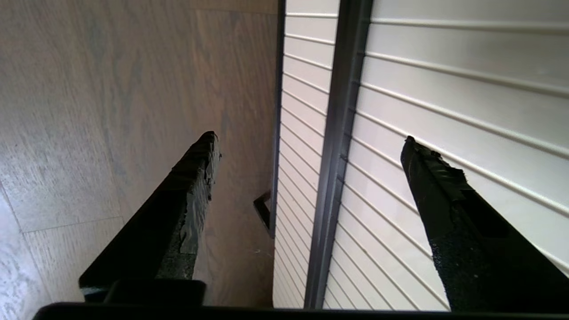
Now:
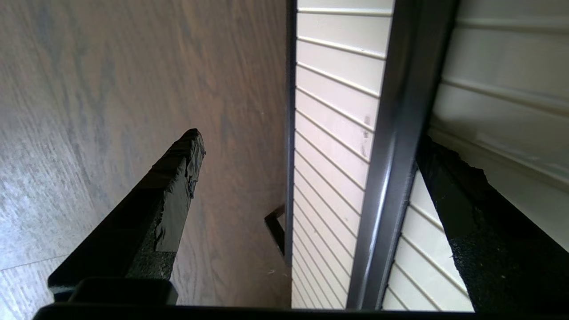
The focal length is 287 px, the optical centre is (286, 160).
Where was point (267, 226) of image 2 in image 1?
[255, 209]
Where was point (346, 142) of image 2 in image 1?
[314, 125]
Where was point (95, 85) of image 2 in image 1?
[125, 82]
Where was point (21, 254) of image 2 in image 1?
[51, 218]
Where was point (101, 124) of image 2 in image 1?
[127, 113]
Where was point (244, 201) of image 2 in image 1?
[237, 185]
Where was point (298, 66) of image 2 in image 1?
[285, 74]
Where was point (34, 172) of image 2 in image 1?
[71, 149]
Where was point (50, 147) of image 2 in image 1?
[86, 130]
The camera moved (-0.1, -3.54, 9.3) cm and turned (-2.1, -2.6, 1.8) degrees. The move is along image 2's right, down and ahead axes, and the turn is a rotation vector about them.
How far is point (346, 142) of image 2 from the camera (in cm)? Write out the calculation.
In image 1: (314, 125)
Lens distortion: small
Without the rotation = (314, 125) rotated by (2.1, 2.6, -1.8) degrees = (326, 113)
Disparity in y = 113 - 142 = -29 px
Pixels from centre = 113 - 160 = -47 px
Depth = (focal length × move down - pixels from centre × move ahead) / disparity = (287 × (-3.54) - (-47) × 9.3) / (-29) = (-1015.98 - (-437.1)) / (-29) = -578.88 / (-29) = 20.0 cm
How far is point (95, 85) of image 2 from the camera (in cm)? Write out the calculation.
In image 1: (125, 82)
Lens distortion: small
Without the rotation = (125, 82) rotated by (2.1, 2.6, -1.8) degrees = (138, 77)
Disparity in x = 138 - 95 = 43 px
Pixels from centre = 138 - 286 = -148 px
Depth = (focal length × move right - pixels from centre × move ahead) / disparity = (287 × (-0.1) - (-148) × 9.3) / 43 = (-28.7 - (-1376.4)) / 43 = 1347.7 / 43 = 31.3 cm
